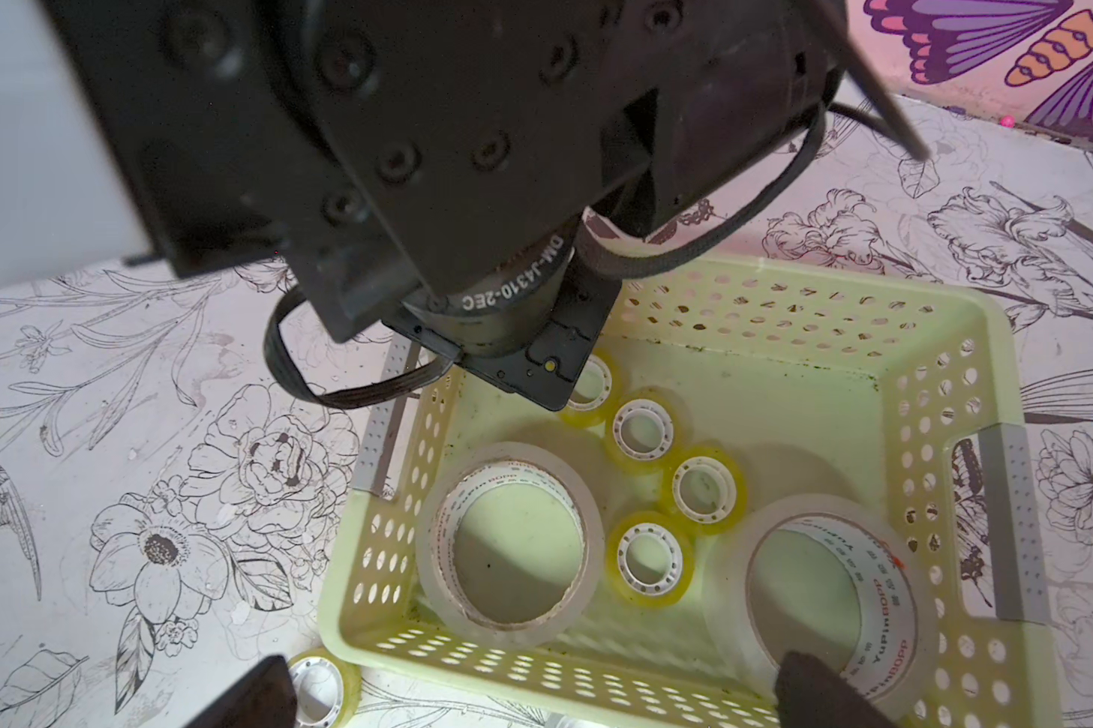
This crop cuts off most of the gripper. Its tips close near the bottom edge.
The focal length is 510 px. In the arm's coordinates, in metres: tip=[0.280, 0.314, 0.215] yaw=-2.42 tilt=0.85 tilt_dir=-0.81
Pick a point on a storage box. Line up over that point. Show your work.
Storage box: at (960, 331)
Spot straight below the gripper: (557, 645)
Offset right in the picture ~ 0.213 m
Offset up in the picture ~ 0.143 m
Picture right, in the arm's axes = (cos(yaw), sin(yaw)) = (cos(-2.42), sin(-2.42)) = (-0.751, -0.661)
Picture up, in the arm's axes = (-sin(yaw), cos(yaw)) = (0.661, -0.751)
Move = offset right * picture right + offset up * picture up = 0.213 * (-0.751, -0.661) + 0.143 * (0.661, -0.751) = (-0.065, -0.248) m
Target = tip + move = (0.280, 0.314) + (-0.065, -0.248) = (0.215, 0.066) m
Distance to move = sqrt((-0.065)**2 + (-0.248)**2) = 0.256 m
Lined up already (within 0.02 m)? 0.256 >= 0.02, so no
